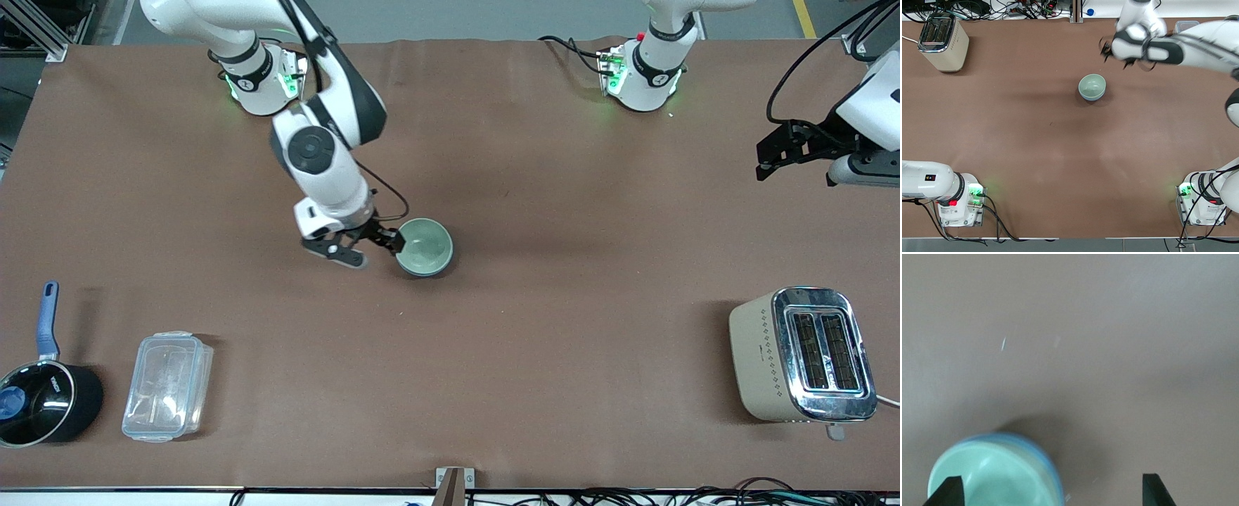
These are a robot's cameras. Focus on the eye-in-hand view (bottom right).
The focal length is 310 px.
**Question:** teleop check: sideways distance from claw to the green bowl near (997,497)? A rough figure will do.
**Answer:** left 6 cm

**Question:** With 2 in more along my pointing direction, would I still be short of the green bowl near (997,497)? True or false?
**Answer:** true

